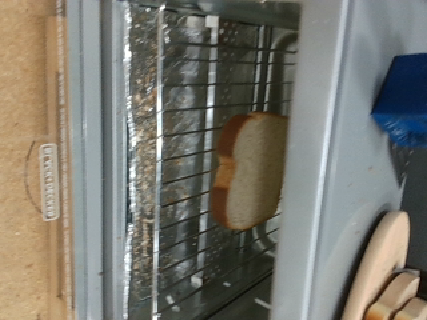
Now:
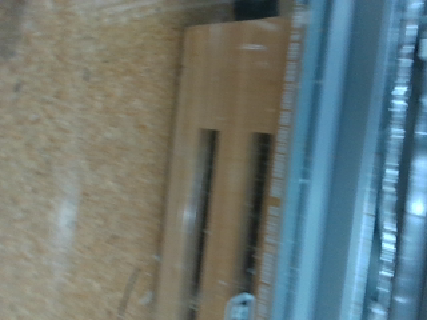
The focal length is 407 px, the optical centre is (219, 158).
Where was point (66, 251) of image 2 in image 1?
out of view
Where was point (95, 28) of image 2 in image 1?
out of view
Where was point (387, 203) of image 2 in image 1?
[128, 109]
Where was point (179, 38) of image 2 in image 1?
[46, 22]
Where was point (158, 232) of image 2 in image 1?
[44, 123]
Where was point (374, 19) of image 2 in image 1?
[112, 23]
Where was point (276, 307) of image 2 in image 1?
[77, 153]
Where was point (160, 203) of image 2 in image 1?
[44, 108]
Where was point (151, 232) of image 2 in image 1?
[40, 122]
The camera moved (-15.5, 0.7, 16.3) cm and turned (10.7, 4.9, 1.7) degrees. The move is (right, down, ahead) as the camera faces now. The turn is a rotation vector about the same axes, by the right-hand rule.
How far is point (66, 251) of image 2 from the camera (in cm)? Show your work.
Same point in image 1: out of view, so can't triangulate
Depth by eye ≈ 14.3 cm
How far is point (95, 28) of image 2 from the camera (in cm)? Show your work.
Same point in image 1: out of view, so can't triangulate
Depth by eye ≈ 13.9 cm
